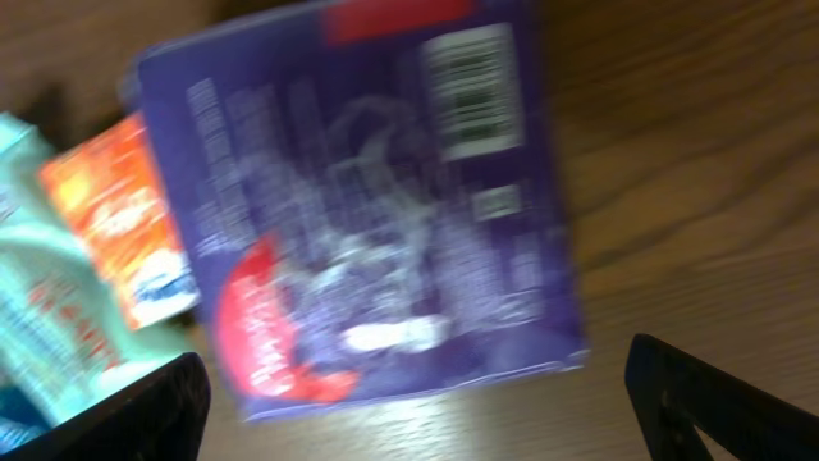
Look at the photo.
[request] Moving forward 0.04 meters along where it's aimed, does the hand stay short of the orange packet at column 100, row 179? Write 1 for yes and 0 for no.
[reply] 1
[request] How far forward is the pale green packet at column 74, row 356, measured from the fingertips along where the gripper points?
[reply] around 0.056 meters
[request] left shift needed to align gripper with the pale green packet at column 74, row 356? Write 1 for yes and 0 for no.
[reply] 1
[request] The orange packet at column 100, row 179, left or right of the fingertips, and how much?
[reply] 0.112 meters left
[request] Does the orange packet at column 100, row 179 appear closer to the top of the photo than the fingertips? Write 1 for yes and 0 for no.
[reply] 1
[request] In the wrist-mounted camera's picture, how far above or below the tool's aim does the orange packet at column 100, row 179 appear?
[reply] 0.025 meters up
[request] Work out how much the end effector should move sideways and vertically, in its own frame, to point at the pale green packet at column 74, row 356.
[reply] 0.133 meters left, 0.044 meters down
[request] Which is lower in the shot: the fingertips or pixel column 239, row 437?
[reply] pixel column 239, row 437
